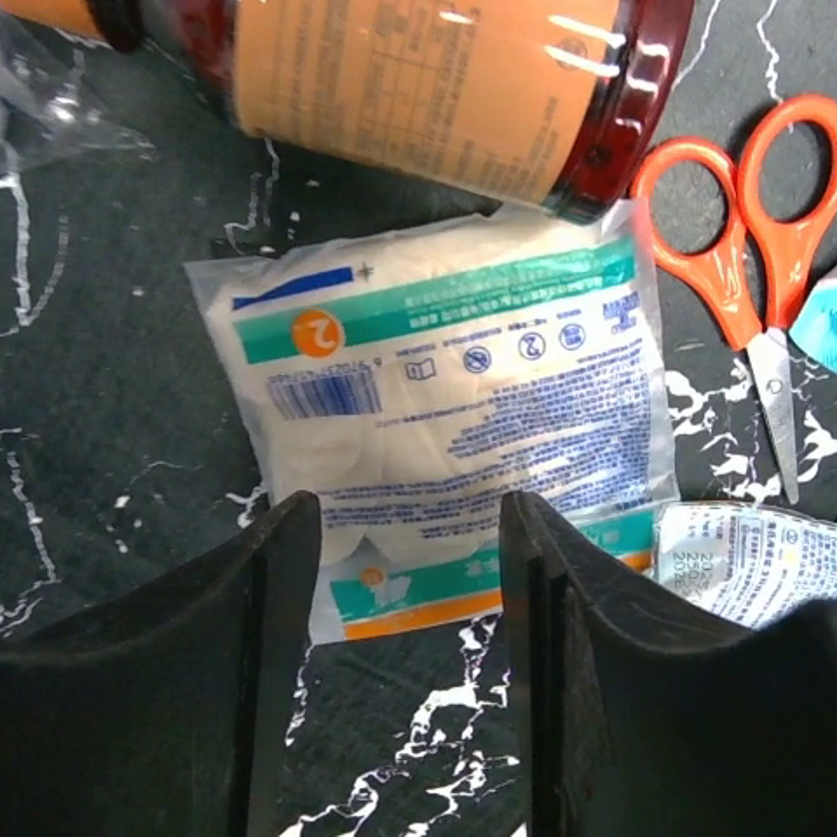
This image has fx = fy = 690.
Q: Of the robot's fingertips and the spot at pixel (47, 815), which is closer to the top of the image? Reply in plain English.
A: The robot's fingertips are closer to the top edge than the spot at pixel (47, 815).
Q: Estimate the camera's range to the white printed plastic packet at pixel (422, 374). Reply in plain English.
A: Somewhere near 5.4 inches.
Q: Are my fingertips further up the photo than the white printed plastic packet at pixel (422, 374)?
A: No.
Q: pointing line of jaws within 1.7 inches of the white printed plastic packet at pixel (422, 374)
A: Yes.
